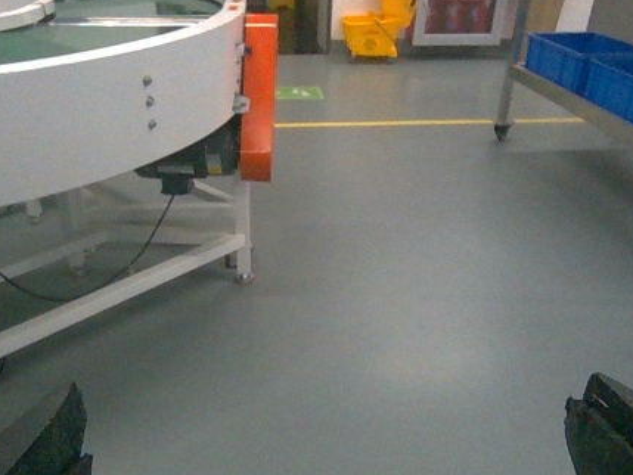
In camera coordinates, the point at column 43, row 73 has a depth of 3.3 feet.
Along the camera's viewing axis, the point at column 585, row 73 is 8.2 feet out.
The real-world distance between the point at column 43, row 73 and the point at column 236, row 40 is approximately 1.9 feet.
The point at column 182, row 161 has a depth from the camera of 5.2 feet.
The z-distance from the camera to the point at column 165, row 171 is 5.2 feet.
